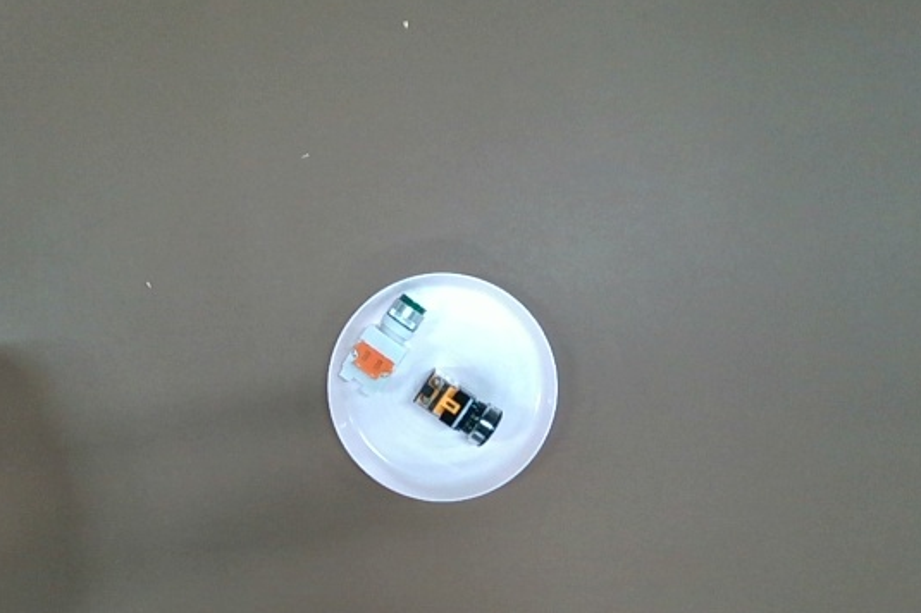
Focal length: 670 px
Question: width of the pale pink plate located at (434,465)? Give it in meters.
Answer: Approximately 0.187 meters

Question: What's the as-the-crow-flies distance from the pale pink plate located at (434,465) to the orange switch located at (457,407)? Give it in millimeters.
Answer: Approximately 65 millimeters

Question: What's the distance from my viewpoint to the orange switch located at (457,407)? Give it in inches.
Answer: Approximately 20.4 inches

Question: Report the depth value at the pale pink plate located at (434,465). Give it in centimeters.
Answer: Approximately 55.7 centimeters

